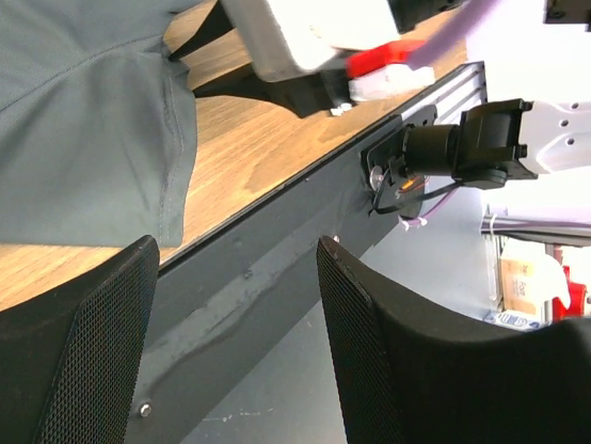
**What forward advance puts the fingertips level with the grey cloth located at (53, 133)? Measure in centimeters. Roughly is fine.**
10 cm

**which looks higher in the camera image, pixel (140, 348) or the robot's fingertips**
the robot's fingertips

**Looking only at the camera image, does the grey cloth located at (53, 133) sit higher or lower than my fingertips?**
higher

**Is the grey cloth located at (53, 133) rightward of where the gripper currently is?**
no

